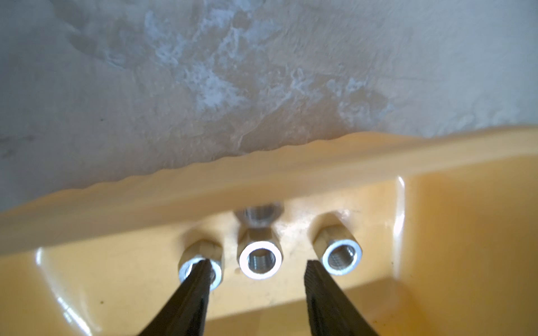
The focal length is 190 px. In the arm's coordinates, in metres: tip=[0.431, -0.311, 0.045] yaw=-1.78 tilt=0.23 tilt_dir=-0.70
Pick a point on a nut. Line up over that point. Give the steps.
Nut: at (258, 246)
Spot straight below the gripper: (259, 251)
Error right in the picture ≈ 0.000 m
Error up in the picture ≈ 0.007 m
Picture right, in the arm's axes = (cos(yaw), sin(yaw)) = (cos(-1.78), sin(-1.78)) = (-0.208, -0.978)
Picture up, in the arm's axes = (-sin(yaw), cos(yaw)) = (0.978, -0.208)
Move = error right × picture right + error up × picture up = 0.000 × (-0.208, -0.978) + 0.007 × (0.978, -0.208) = (0.007, -0.001) m
Target = tip + move = (0.431, -0.311) + (0.007, -0.001) = (0.438, -0.312) m
Distance to move = √(0.007² + (-0.001)²) = 0.007 m
Lined up before moving (within 0.02 m)? 0.007 < 0.02, so yes
